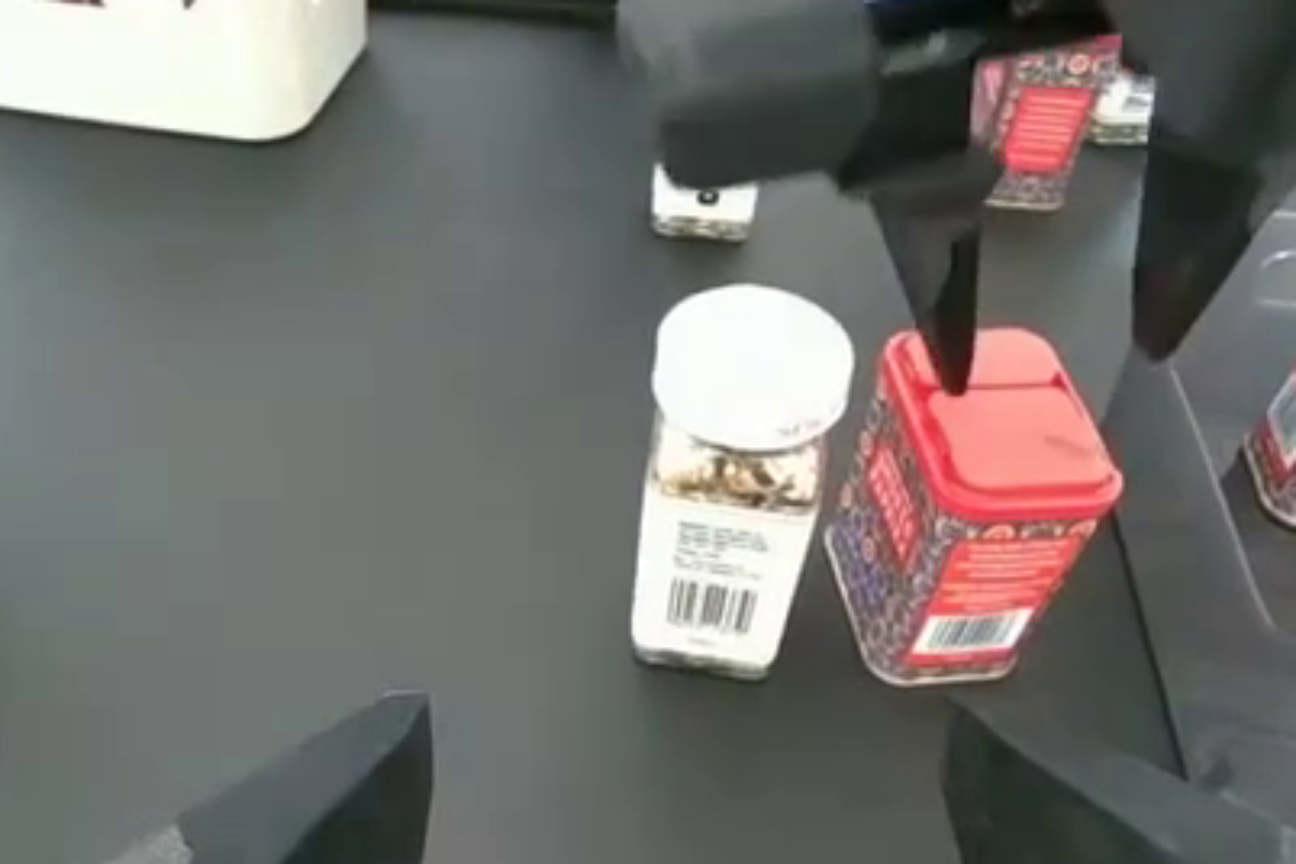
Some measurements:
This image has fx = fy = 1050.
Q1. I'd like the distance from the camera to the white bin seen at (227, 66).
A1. 0.451 metres

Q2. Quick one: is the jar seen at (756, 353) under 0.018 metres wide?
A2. no

